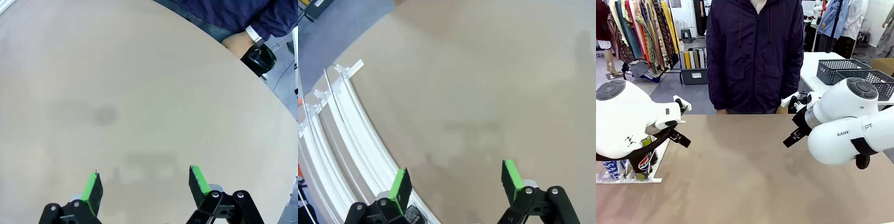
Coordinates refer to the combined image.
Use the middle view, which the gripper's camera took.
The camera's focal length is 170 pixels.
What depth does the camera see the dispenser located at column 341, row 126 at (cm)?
27.7 cm, roughly.
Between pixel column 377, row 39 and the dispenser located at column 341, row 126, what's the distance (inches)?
Just about 7.2 in.
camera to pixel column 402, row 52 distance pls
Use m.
It's about 0.284 m away.
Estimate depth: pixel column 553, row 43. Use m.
The camera is 0.245 m from pixel column 553, row 43.
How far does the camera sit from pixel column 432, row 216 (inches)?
8.9 in from the camera.
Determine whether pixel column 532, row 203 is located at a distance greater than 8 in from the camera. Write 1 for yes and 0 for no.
0
